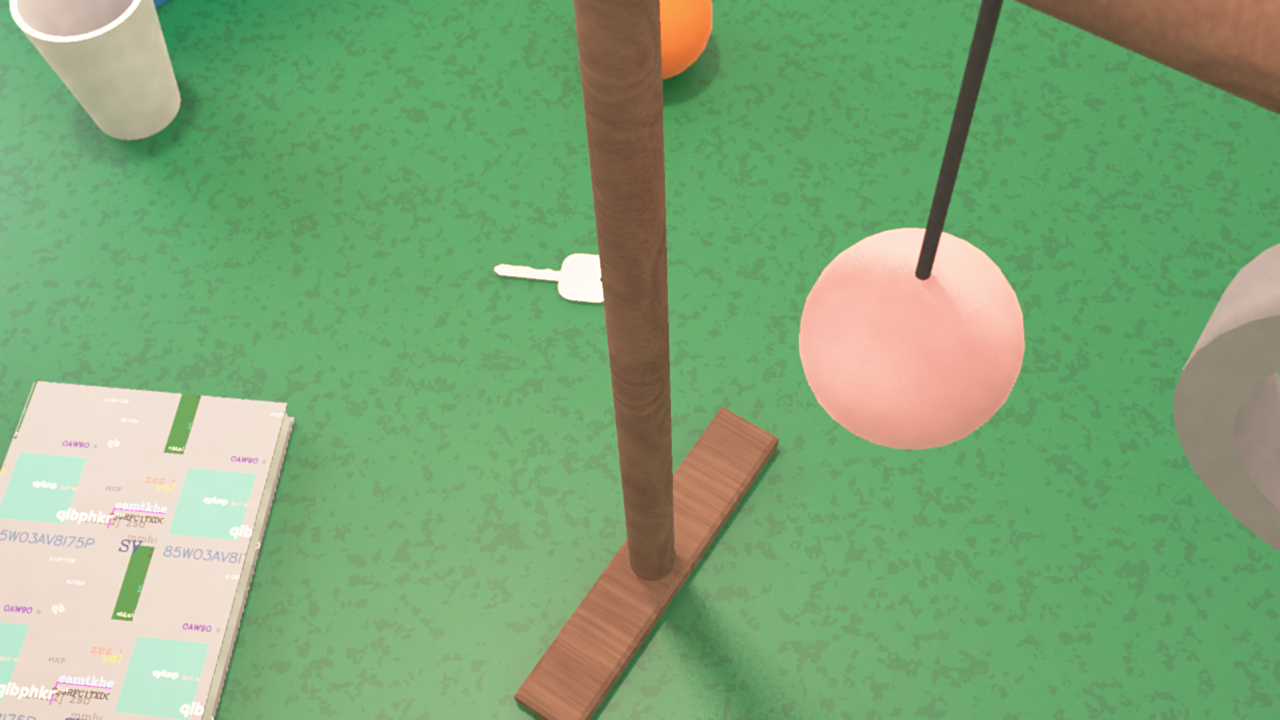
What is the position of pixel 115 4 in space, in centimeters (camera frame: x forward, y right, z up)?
(72.5, -26.9, 18.3)

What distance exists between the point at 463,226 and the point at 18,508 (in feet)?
0.80

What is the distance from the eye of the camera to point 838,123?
0.73 metres

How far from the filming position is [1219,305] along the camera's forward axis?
30.2 centimetres

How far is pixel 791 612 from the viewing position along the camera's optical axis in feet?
1.98

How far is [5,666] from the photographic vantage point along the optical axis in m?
0.59

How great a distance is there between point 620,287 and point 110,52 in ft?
1.30

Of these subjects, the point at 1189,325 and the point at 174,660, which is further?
the point at 1189,325

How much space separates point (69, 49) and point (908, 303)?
0.50m

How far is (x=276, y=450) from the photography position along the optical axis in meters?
0.64

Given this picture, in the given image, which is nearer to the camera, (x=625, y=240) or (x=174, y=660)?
(x=625, y=240)

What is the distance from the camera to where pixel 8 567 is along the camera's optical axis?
608 mm

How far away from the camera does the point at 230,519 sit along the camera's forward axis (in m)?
0.62

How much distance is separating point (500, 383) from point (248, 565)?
0.14m

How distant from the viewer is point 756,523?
24.55 inches

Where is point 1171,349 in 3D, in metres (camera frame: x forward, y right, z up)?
(0.661, 0.249, 0.005)

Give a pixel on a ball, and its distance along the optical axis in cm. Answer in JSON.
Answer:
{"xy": [911, 340], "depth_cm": 32.5}

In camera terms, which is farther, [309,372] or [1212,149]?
[1212,149]
